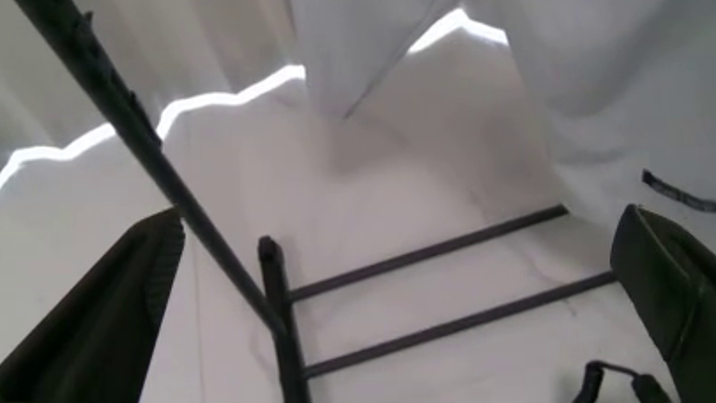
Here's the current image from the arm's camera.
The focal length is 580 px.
[request] Estimate depth: point x=449, y=133. (in inches)
[reply] 44.0 inches
[request] Work out how far point x=349, y=151 is from the camera's viewpoint. (in inches)
[reply] 44.9 inches
[request] What's the as-the-crow-flies distance from point x=373, y=103 to point x=193, y=50 (inches)?
[reply] 15.3 inches
[request] which of point x=444, y=234 and point x=75, y=216 does the camera see from farther away
[reply] Point x=75, y=216
[request] Between point x=193, y=50 and point x=202, y=333, which is further from where the shot was taken?
[reply] Point x=193, y=50
[request] What's the range from the camera to point x=373, y=103 (inches)?
[reply] 47.4 inches
[request] distance from point x=202, y=333 to point x=449, y=133 (inches)?
[reply] 23.0 inches
